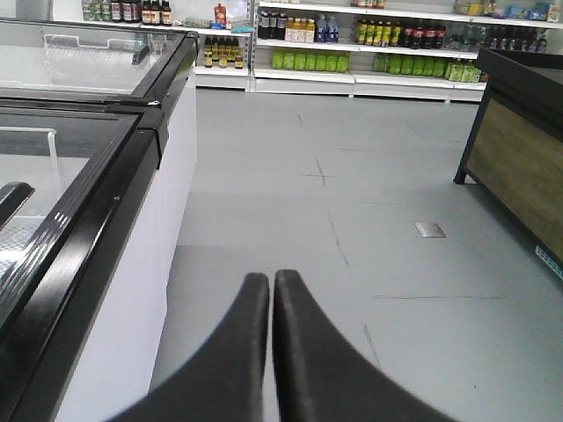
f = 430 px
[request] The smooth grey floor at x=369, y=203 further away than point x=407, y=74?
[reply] No
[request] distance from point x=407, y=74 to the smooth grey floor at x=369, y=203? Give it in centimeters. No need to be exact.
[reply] 230 cm
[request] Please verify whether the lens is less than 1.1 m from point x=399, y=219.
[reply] No
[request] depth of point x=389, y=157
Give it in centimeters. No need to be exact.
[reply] 283 cm
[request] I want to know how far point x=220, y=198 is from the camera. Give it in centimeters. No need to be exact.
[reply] 222 cm
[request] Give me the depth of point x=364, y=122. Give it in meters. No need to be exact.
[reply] 3.39 m
